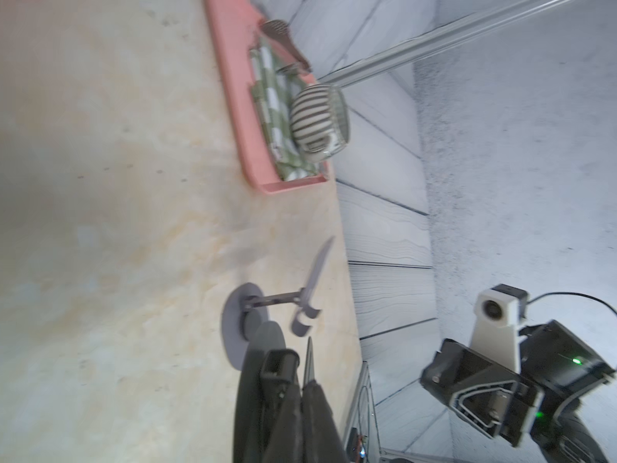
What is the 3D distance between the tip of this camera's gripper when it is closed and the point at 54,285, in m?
0.139

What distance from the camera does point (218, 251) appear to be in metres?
0.249

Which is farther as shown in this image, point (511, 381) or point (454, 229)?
point (454, 229)

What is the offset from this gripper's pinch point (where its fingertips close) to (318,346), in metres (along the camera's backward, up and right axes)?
(-0.361, -0.137, 0.021)

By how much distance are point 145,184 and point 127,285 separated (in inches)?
2.72

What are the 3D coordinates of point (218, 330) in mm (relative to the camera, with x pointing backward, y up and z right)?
(-236, -88, -85)

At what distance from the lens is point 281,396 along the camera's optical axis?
9.5cm

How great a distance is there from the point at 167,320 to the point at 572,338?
1.391ft

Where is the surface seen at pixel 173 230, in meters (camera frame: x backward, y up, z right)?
(-0.204, 0.000, -0.109)

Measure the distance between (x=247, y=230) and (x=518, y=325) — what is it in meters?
0.303

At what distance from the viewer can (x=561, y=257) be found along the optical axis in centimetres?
56.8

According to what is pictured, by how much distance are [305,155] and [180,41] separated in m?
0.202

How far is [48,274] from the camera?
12.8 centimetres

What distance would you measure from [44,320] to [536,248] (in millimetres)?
778

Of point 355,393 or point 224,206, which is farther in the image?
point 355,393

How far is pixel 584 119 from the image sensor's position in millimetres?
527

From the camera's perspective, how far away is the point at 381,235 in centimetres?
69.6

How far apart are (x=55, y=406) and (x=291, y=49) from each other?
0.473m

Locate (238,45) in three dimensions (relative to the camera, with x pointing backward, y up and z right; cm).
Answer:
(-31.0, 20.2, -8.2)

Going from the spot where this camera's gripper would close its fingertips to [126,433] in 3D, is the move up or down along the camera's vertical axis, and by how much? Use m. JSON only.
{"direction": "down", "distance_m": 0.064}

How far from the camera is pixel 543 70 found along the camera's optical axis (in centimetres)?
54.0

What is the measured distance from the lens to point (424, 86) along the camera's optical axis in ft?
2.018

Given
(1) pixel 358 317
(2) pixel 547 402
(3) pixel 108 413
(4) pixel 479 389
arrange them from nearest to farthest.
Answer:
(3) pixel 108 413, (4) pixel 479 389, (2) pixel 547 402, (1) pixel 358 317

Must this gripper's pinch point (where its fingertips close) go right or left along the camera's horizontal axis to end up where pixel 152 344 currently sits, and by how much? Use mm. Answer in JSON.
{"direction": "left", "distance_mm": 107}

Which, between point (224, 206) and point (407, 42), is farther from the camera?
point (407, 42)

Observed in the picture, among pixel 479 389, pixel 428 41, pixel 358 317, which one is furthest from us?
pixel 358 317

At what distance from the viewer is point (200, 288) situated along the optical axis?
223 millimetres
